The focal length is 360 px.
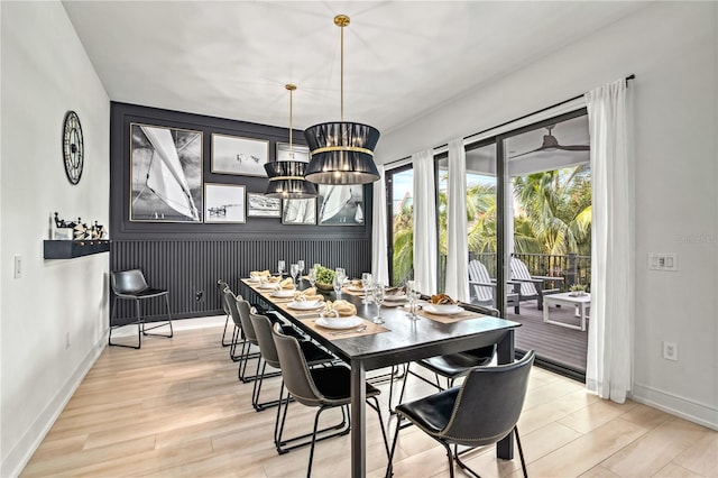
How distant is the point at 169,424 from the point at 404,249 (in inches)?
162

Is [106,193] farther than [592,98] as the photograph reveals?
Yes

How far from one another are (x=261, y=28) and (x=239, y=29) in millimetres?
184

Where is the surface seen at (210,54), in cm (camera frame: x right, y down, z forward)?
(-136, -169, 330)

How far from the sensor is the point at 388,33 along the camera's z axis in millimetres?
2977

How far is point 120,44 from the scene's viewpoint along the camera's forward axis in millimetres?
3160

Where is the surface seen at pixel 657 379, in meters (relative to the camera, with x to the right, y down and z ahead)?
(2.13, 1.00, 2.57)

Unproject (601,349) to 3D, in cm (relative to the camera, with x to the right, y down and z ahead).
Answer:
(188, 86, 279)

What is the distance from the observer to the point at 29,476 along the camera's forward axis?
1.86m

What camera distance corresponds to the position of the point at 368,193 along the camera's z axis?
20.9 feet

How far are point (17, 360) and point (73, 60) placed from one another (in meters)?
2.40

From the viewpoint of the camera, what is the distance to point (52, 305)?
251 centimetres

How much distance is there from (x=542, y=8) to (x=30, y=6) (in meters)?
3.38

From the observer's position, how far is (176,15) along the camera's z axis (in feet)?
8.97

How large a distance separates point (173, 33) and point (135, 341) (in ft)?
11.0

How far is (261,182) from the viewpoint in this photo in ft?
18.0

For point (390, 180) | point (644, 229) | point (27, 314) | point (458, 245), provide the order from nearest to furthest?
point (27, 314) → point (644, 229) → point (458, 245) → point (390, 180)

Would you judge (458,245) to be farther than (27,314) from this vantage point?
Yes

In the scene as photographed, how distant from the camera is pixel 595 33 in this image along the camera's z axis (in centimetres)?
295

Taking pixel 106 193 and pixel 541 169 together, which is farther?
pixel 106 193

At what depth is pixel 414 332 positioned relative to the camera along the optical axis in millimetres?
1871

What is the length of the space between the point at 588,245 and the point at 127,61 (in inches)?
181

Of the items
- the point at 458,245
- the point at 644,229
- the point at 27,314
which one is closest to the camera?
the point at 27,314
